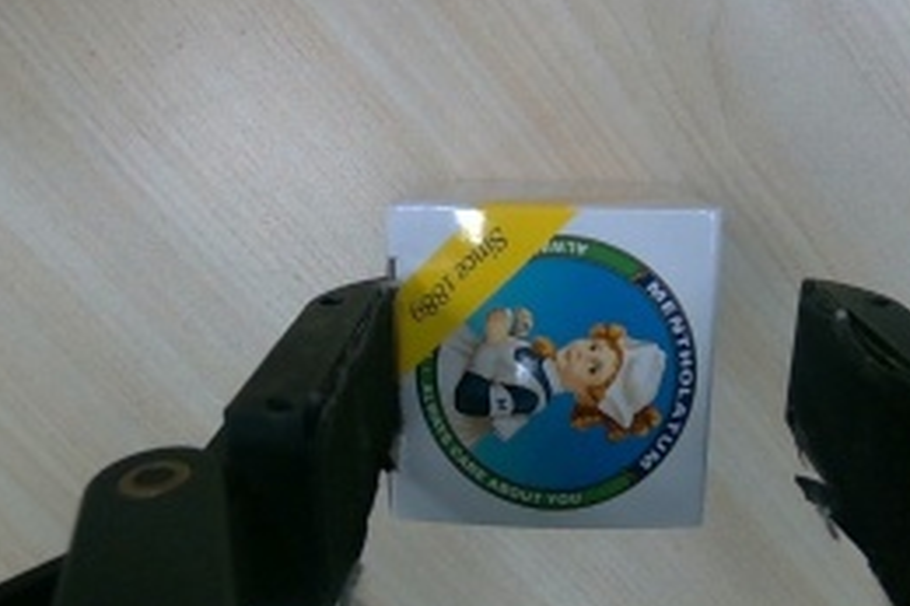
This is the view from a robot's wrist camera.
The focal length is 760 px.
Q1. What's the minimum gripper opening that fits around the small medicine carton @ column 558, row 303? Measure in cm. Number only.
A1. 3

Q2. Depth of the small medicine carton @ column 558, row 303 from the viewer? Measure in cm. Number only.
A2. 8

